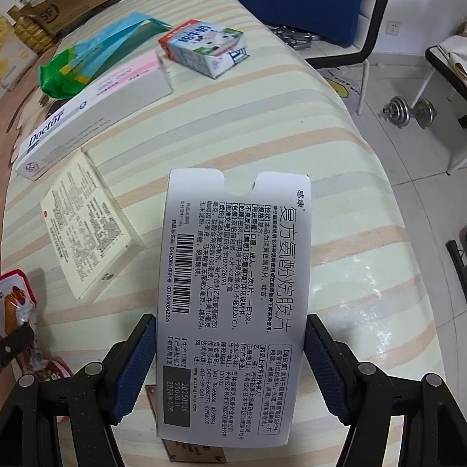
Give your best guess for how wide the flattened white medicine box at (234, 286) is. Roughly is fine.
69 mm or so.

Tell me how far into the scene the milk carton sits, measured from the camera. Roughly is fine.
About 163 mm.

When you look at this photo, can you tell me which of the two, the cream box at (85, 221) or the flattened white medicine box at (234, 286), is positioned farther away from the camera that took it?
That would be the cream box.

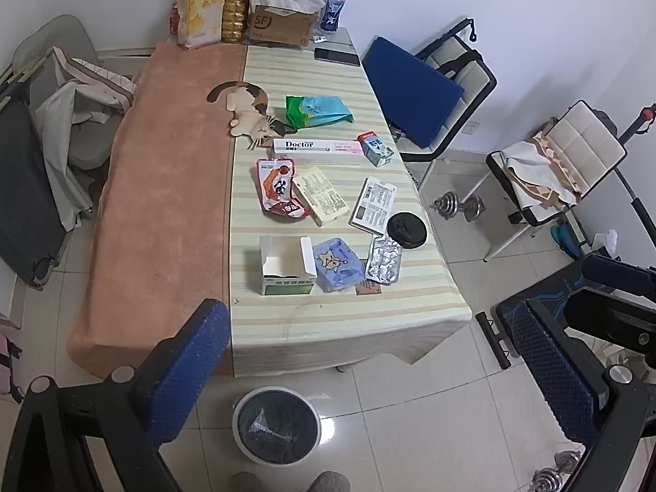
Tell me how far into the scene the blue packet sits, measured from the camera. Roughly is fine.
About 612 mm.

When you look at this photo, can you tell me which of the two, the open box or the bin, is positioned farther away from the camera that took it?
That would be the bin.

